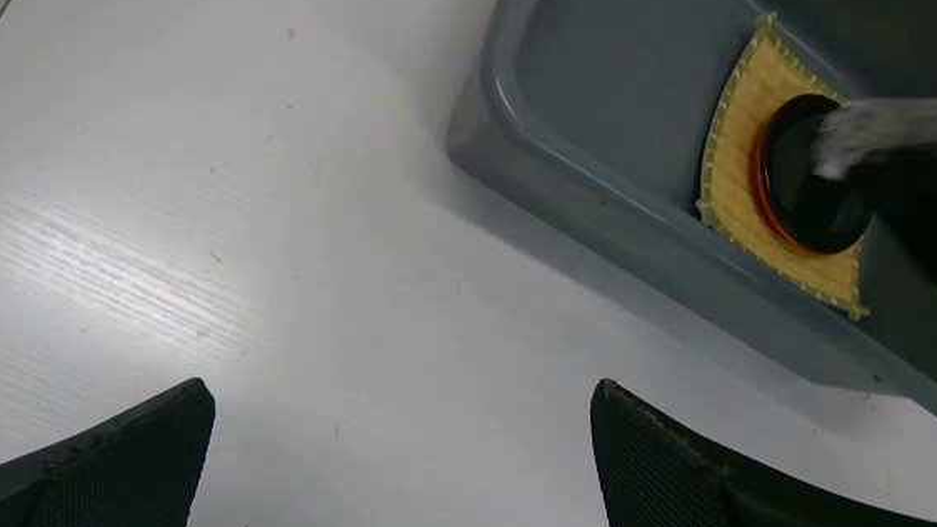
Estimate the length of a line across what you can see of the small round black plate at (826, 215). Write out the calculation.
Physical size ≈ 14.7 cm
Opposite edges: (785, 103), (832, 255)
Size in pixels = √((832 - 785)² + (255 - 103)²) = 159 px
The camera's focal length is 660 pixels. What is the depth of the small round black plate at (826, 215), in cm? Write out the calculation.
Depth = focal length × physical size / size in pixels = 660 × 14.7 / 159 = 61.0 cm
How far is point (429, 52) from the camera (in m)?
0.50
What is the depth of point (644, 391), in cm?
55.4
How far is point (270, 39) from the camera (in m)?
0.45
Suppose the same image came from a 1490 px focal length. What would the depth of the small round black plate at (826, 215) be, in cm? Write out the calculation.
Depth = focal length × physical size / size in pixels = 1490 × 14.7 / 159 = 137.8 cm
